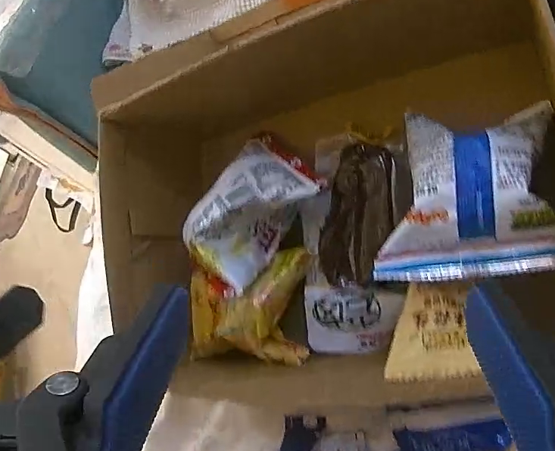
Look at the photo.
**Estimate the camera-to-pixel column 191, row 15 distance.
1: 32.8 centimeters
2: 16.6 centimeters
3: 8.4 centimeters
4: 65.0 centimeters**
4

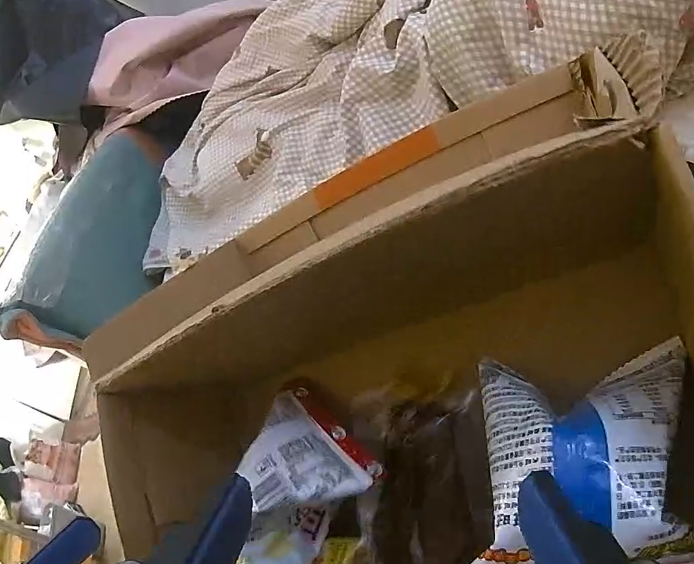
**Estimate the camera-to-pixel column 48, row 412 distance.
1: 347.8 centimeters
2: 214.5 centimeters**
2

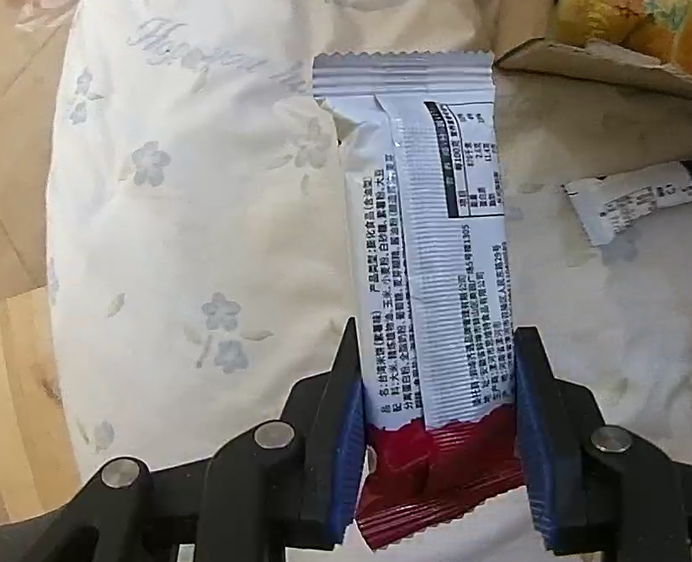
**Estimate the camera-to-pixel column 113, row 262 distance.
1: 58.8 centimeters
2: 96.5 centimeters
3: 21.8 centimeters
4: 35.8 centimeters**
3

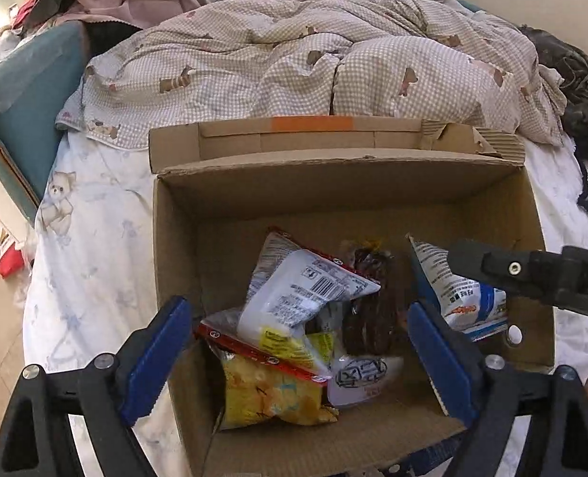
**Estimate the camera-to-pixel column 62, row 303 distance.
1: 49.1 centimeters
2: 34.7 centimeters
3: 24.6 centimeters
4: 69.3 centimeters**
3

